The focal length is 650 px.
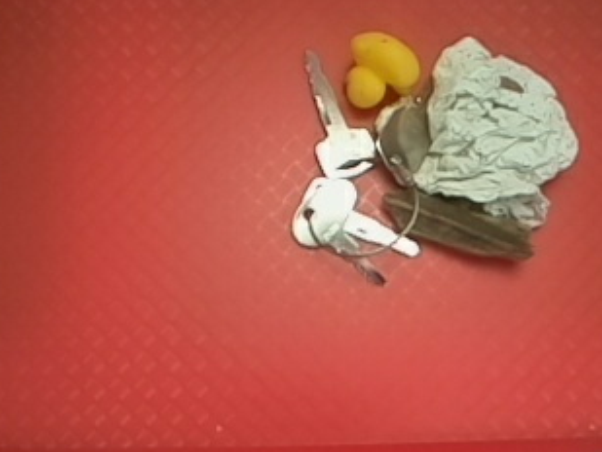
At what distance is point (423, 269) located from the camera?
0.28m

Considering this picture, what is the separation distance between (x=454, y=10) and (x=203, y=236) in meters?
0.15

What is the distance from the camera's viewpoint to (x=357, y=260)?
0.28 metres

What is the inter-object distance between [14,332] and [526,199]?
0.742 ft

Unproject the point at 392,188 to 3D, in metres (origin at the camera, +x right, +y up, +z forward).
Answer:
(0.040, 0.017, 0.285)

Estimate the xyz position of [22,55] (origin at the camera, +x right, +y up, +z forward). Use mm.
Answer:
(-125, 77, 305)

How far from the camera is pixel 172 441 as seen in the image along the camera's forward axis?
269mm

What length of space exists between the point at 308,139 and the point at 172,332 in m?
0.10

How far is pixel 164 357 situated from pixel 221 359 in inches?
0.96

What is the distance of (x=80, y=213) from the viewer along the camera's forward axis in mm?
289

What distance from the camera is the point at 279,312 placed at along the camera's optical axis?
278 mm

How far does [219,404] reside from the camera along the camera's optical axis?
271 mm

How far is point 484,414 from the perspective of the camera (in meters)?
0.27

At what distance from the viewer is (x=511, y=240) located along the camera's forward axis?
26.5 cm

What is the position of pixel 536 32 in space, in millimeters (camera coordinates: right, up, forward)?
(108, 89, 300)

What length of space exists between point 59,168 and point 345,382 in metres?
0.16

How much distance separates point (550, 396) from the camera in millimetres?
268
